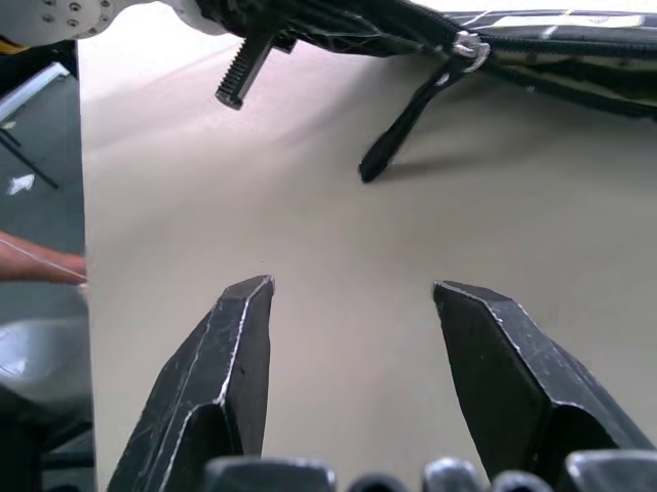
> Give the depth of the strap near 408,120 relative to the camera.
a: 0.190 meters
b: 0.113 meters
a
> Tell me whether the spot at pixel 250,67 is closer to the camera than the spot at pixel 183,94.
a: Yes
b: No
a
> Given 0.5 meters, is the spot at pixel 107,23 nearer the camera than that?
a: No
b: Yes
b
